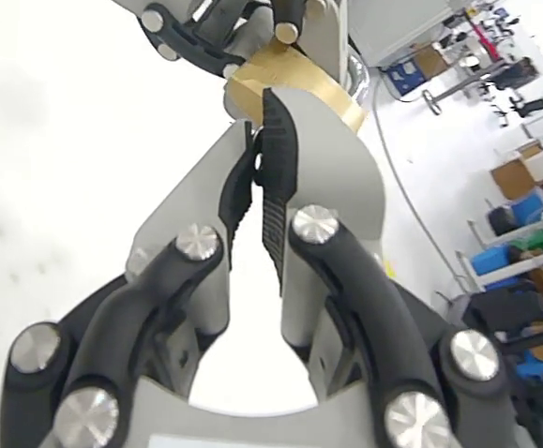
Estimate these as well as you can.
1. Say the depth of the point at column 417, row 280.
Relative to the camera, the point at column 417, row 280 sits at a depth of 245.0cm.
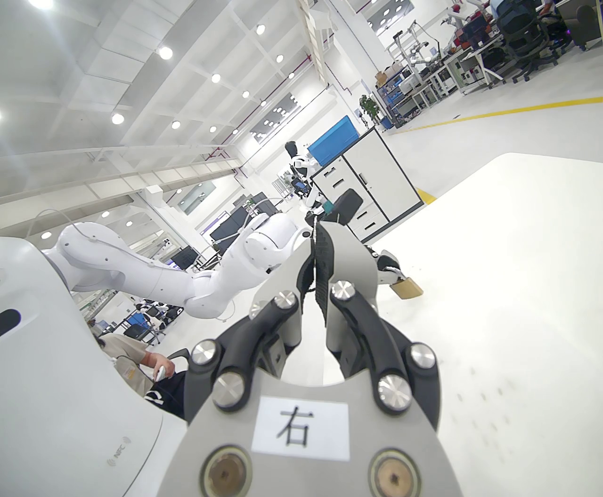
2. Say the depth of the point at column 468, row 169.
Relative to the camera, the point at column 468, row 169 sits at a depth of 212.3cm.
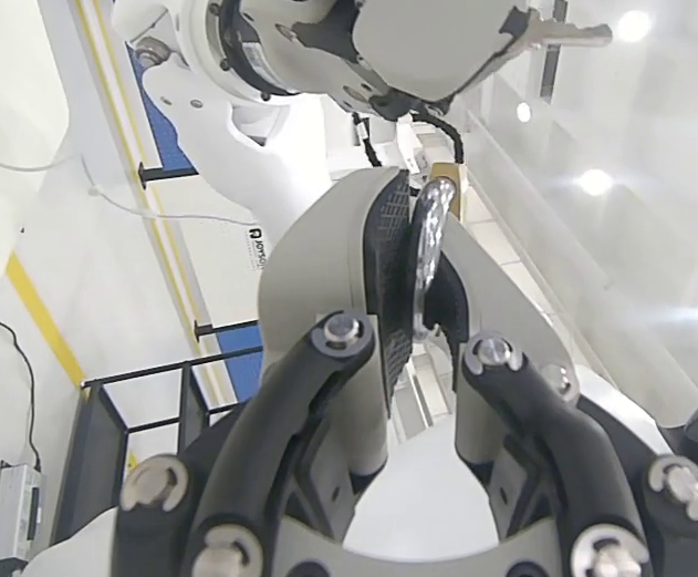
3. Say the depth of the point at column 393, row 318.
Relative to the camera, the point at column 393, row 318 sits at a depth of 11.4cm.
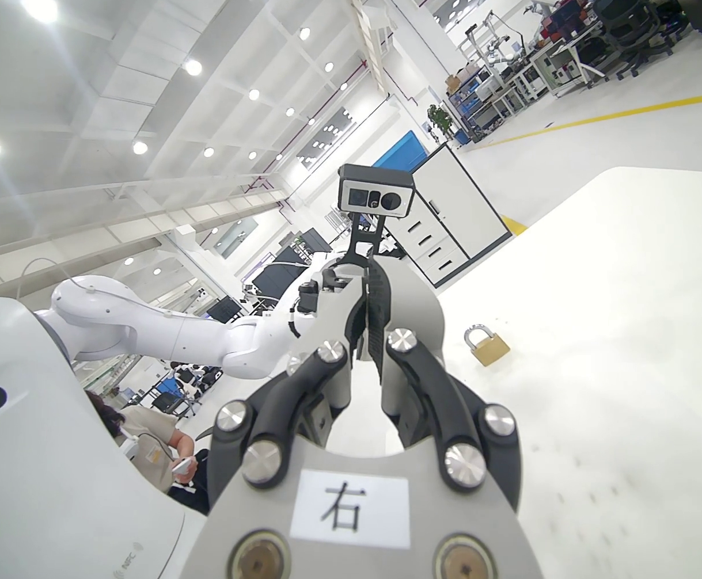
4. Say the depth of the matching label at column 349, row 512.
Relative to the camera, the matching label at column 349, row 512 sits at a depth of 5.3cm.
